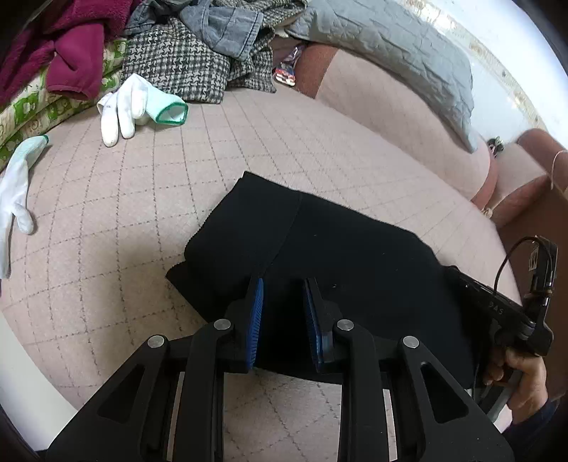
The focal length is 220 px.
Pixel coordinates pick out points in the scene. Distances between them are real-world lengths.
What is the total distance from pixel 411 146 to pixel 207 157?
57.5 cm

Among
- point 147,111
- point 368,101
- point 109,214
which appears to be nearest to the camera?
point 109,214

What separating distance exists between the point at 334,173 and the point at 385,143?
306 millimetres

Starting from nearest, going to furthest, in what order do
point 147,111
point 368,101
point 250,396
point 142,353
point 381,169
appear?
point 142,353
point 250,396
point 147,111
point 381,169
point 368,101

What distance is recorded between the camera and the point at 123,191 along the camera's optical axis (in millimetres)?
149

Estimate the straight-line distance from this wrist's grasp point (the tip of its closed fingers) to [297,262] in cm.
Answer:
2.3

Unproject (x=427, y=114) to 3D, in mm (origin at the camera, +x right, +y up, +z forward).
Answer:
(419, 339, 455)

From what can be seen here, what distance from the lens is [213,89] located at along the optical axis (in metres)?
0.278

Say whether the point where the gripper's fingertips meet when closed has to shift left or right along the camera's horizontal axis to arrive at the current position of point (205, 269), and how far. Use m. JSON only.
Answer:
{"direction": "left", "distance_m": 0.045}

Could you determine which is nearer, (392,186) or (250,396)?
(250,396)

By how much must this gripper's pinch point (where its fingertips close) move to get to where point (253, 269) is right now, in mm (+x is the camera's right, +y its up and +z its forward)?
(-16, 13, 0)

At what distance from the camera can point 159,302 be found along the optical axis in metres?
0.114

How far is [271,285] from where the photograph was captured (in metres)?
0.131

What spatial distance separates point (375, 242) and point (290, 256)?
7.6 cm

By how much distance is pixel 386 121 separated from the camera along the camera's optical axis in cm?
50.3

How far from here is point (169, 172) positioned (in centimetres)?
18.0

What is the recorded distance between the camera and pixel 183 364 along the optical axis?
0.063 metres

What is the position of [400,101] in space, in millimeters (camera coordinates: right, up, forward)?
(335, 368, 461)

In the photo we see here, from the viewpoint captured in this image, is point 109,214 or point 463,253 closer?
point 109,214

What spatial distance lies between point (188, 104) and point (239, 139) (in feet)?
0.398

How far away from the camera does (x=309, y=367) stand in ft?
0.371

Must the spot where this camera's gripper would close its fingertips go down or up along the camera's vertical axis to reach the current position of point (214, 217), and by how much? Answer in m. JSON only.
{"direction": "up", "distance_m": 0.046}

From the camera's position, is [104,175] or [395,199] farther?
[395,199]

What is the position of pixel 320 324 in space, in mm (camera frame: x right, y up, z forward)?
(15, -35, 79)

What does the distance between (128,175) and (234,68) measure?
0.299 m

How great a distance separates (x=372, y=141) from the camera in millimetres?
431

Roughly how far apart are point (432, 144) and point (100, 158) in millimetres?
735
